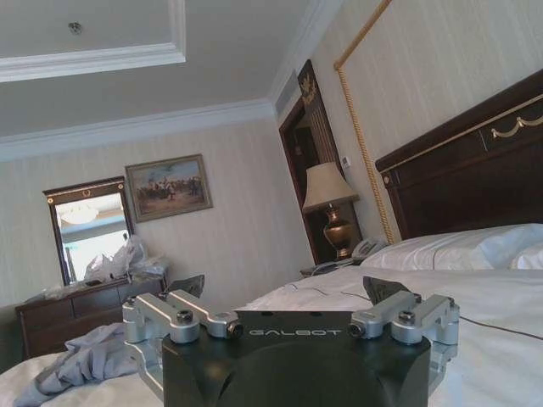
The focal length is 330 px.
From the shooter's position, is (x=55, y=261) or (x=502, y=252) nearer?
(x=502, y=252)

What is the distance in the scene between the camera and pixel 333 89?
2579 mm

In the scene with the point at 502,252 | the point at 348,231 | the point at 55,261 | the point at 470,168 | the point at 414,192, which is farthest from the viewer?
the point at 55,261

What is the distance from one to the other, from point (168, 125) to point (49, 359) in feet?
9.17

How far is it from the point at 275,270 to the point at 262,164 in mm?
1205

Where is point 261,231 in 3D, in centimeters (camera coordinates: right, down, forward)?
(-6.0, 28.1, 370.9)

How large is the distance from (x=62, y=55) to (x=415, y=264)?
2.81m

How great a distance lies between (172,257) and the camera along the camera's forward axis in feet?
11.32

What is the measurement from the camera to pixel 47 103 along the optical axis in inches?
112.19

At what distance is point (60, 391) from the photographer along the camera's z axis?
882 mm

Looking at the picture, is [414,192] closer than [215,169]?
Yes

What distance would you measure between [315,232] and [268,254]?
22.58 inches

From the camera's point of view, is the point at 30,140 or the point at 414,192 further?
the point at 30,140

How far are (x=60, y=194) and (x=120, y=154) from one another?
69.2cm

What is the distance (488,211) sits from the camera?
56.78 inches

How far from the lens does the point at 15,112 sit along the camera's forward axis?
9.358ft

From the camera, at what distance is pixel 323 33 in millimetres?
2526

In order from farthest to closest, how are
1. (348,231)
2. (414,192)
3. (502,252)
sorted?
(348,231) > (414,192) > (502,252)

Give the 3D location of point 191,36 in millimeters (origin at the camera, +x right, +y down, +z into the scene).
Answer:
(-579, -1295, 2524)

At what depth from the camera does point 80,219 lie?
327.0cm

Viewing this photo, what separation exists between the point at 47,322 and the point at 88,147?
5.699 ft

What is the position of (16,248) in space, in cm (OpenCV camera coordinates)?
(-238.8, 40.3, 313.5)

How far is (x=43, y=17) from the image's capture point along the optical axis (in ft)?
7.01
